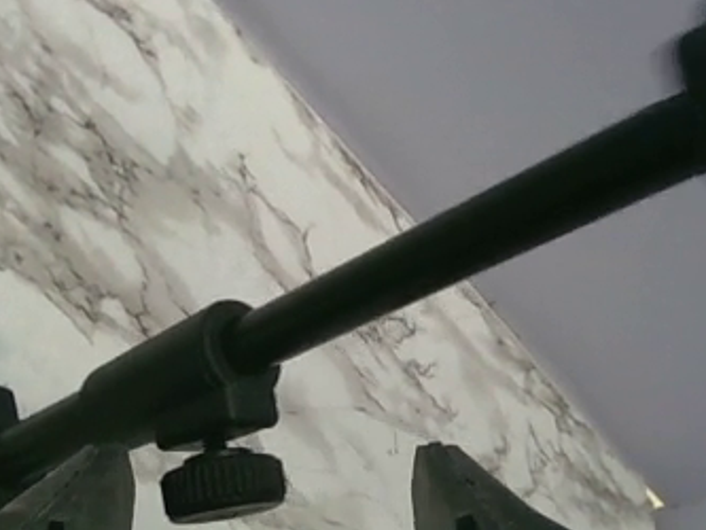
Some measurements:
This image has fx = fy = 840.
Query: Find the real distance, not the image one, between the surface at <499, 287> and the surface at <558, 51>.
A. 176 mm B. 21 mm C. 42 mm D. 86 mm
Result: A
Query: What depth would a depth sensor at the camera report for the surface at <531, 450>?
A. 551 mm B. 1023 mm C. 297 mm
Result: A
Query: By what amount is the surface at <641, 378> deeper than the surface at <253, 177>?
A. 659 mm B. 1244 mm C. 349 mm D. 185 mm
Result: D
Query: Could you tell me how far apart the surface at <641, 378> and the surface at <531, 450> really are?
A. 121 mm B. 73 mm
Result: A
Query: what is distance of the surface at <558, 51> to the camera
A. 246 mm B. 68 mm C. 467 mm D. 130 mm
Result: C
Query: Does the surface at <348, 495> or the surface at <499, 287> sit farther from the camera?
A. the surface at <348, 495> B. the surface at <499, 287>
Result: B
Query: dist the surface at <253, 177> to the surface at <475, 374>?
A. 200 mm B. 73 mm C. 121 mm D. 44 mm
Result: A
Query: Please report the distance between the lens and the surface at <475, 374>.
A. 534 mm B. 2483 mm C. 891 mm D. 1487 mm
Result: A
